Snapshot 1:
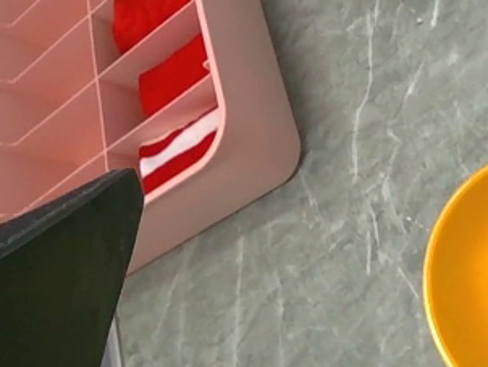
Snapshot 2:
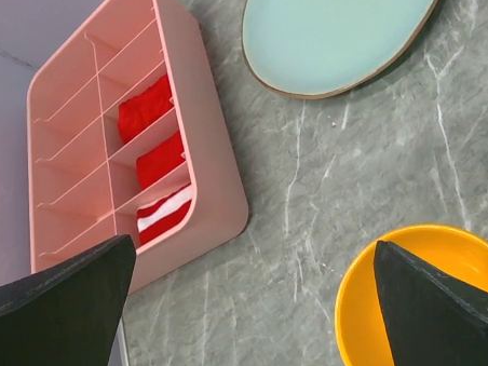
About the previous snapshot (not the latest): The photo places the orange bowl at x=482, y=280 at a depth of twenty-eight centimetres.
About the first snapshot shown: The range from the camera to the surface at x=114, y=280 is fourteen centimetres.
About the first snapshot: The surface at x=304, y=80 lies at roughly forty-two centimetres from the camera.
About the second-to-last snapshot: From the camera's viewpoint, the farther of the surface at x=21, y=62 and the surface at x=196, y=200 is the surface at x=21, y=62.
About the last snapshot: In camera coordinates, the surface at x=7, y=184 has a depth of fifty-one centimetres.
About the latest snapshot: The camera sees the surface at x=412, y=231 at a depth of twenty-four centimetres.
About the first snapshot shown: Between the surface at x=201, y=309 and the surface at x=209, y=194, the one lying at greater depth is the surface at x=201, y=309.
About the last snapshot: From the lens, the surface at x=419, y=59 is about thirty-three centimetres away.
